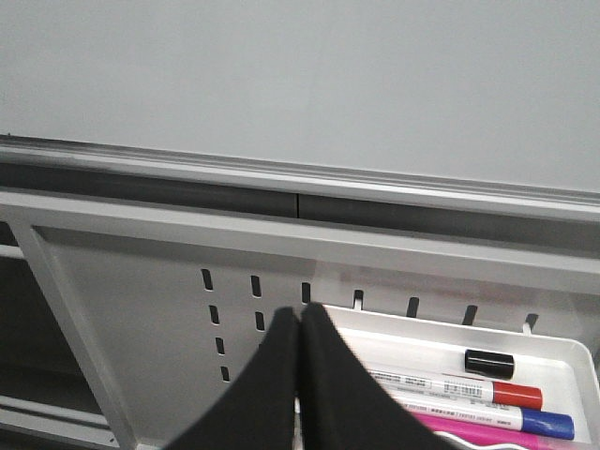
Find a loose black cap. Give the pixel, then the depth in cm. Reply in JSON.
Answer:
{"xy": [487, 363], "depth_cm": 32.6}

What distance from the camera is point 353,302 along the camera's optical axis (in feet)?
1.14

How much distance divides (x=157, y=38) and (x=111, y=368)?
0.35 meters

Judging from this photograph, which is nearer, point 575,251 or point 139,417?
point 575,251

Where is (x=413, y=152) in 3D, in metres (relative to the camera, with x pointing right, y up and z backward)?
(0.061, 0.035, -0.255)

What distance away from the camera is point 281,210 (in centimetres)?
30.5

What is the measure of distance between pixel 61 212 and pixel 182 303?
118 mm

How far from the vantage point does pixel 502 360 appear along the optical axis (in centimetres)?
32.5

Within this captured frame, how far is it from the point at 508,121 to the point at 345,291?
166mm

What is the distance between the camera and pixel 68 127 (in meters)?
0.29

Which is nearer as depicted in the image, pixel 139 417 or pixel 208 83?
pixel 208 83

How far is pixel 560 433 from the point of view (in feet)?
0.94

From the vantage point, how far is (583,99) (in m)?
0.22

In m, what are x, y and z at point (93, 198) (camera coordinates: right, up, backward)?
(-0.152, 0.012, -0.334)

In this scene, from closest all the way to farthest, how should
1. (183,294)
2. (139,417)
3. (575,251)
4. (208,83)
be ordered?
(208,83), (575,251), (183,294), (139,417)

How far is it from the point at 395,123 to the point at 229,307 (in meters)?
0.21

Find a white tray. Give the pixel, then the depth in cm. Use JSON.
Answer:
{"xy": [562, 361], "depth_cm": 32.3}

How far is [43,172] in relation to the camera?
1.053ft

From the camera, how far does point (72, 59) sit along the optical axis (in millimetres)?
261
